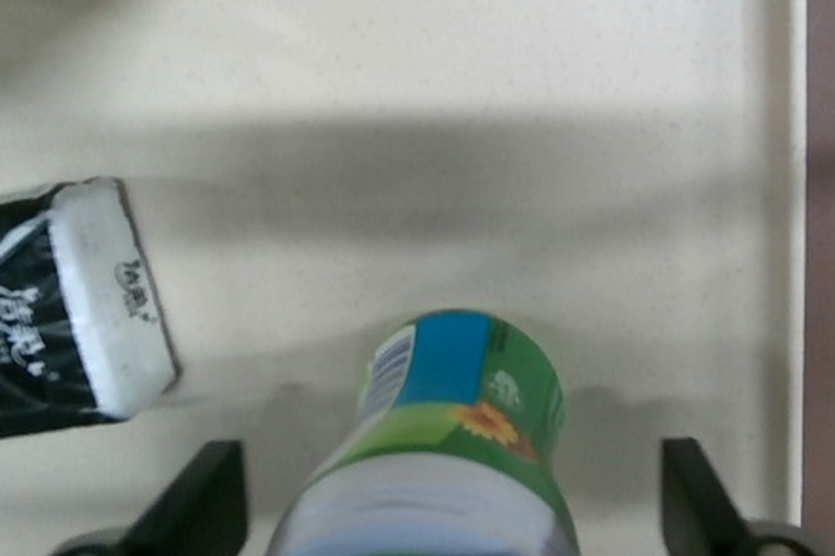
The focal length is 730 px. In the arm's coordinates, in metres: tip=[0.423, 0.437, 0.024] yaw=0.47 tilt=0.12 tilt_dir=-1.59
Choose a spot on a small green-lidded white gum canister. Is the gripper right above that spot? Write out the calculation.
Small green-lidded white gum canister: pixel (427, 539)
Going straight down, the gripper lands at: (459, 449)
Error right in the image ≈ 0.001 m
Error up in the image ≈ 0.016 m (as if seen from straight overhead; perspective puts the point's pixel below the landing spot)
Image right, in the arm's axes = (cos(yaw), sin(yaw)) = (cos(0.47), sin(0.47)) = (0.892, 0.453)
Image up, in the arm's axes = (-sin(yaw), cos(yaw)) = (-0.453, 0.892)
Move = error right × image right + error up × image up = 0.001 × (0.892, 0.453) + 0.016 × (-0.453, 0.892) = (-0.006, 0.015) m
Goal = tip + move = (0.423, 0.437) + (-0.006, 0.015) = (0.417, 0.452) m
Length of the move = √((-0.006)² + 0.015²) = 0.016 m
Lined up (within 0.02 m)? 0.016 < 0.02, so yes
